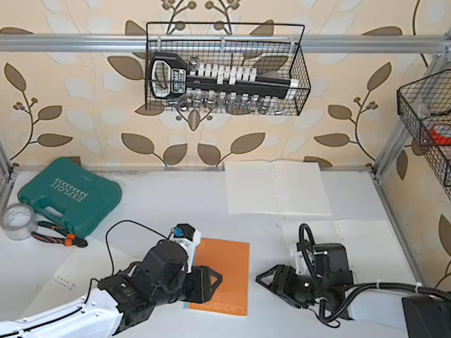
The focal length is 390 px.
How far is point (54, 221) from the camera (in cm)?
107.3
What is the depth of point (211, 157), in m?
1.234
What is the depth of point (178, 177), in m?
1.229
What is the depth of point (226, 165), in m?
1.240
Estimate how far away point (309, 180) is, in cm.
119.5
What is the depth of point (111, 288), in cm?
61.4
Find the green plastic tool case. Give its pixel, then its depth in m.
(63, 194), 1.106 m
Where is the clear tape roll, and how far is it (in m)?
(19, 221), 1.103 m
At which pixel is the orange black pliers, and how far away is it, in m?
(68, 240), 1.053 m
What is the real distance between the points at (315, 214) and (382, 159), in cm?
31.5
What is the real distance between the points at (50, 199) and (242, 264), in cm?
55.3
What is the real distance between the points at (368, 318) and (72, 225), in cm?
71.7
